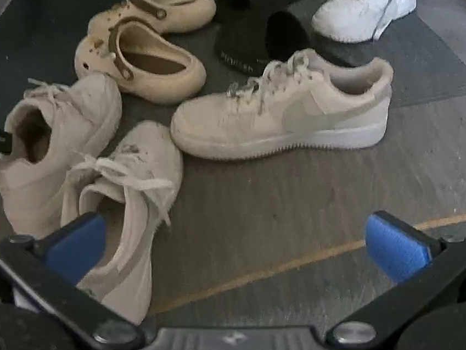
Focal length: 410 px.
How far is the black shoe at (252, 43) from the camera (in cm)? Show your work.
True size: about 13.3 cm
Opposite edges: (222, 60), (297, 19)
Apparent size = sqrt((297 - 222)^2 + (60 - 19)^2) = 85 px
Depth = focal length * true size / apparent size = 410 * 13.3 / 85 = 64.2 cm
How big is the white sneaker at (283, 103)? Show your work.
True size: about 25.0 cm
Opposite edges: (174, 114), (391, 93)
Apparent size = sqrt((391 - 174)^2 + (114 - 93)^2) = 218 px
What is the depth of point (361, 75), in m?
0.44
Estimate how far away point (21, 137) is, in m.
0.45
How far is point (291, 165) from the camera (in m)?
0.48
